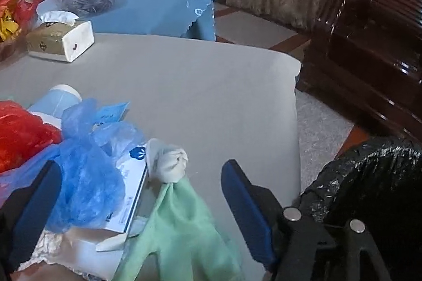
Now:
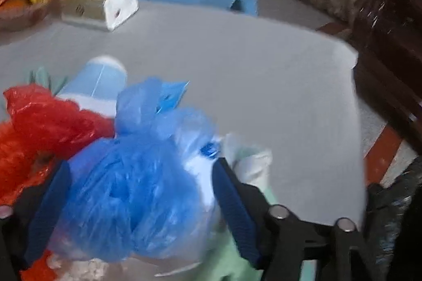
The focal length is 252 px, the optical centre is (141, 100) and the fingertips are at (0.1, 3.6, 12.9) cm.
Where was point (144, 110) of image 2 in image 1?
[81, 121]
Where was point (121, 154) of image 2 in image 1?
[61, 148]
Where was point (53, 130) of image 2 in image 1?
[24, 136]
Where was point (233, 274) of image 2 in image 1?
[160, 251]
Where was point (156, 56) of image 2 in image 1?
[106, 83]
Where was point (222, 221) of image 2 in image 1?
[150, 208]
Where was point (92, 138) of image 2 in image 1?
[50, 144]
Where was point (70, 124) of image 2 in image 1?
[36, 132]
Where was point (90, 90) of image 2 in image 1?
[51, 111]
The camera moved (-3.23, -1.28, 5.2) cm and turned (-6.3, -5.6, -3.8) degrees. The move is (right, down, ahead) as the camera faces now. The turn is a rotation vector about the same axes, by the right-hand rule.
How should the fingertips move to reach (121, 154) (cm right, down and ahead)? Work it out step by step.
In image 1: (61, 148)
Lens distortion: too large to triangulate
Depth ~ 11.8 cm
Right of the camera = (x - centre x) * depth / focal length = (121 - 141) * 11.8 / 252 = -0.9 cm
Down from the camera = (y - centre y) * depth / focal length = (154 - 100) * 11.8 / 252 = 2.5 cm
Offset = (right, down, depth) - fingertips = (-0.9, 2.5, 11.8) - (0.1, 3.6, 12.9) = (-1.0, -1.1, -1.1) cm
Would closing now pinch that exact spot? maybe
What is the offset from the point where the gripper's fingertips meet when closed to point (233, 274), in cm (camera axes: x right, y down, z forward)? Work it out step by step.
In image 1: (160, 251)
Lens distortion: too large to triangulate
Depth ~ 12.0 cm
Right of the camera ~ 5.7 cm
Down from the camera ~ 10.8 cm
Offset = (right, down, depth) - fingertips = (5.7, 10.8, 12.0) - (0.1, 3.6, 12.9) = (5.6, 7.2, -0.9) cm
Would closing now pinch that exact spot? no
